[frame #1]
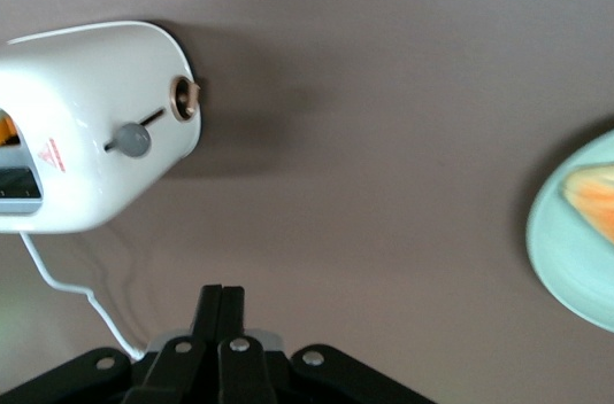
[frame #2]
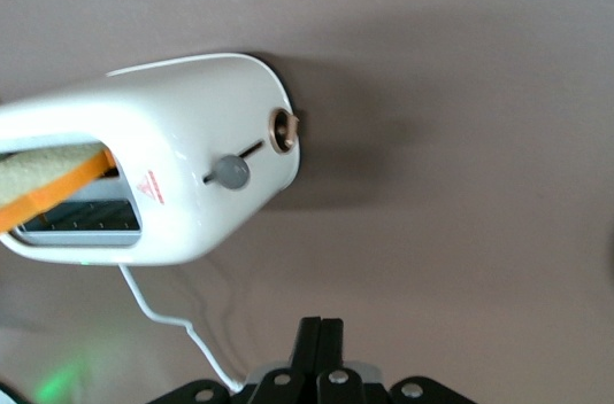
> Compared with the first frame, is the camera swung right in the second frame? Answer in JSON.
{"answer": "no"}
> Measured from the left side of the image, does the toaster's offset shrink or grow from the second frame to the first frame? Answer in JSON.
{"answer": "shrink"}
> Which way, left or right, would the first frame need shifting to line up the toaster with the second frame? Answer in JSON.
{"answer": "right"}
